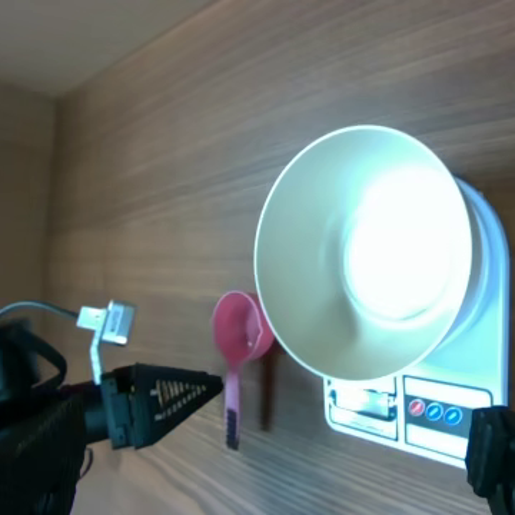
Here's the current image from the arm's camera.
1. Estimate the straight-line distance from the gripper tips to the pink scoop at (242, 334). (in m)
0.400
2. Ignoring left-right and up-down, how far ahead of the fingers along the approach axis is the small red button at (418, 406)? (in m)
0.200
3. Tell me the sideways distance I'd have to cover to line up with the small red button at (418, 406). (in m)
right 0.100
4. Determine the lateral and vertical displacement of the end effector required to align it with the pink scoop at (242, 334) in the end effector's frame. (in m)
left 0.046 and down 0.206
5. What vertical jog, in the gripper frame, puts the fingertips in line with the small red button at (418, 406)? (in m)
down 0.178
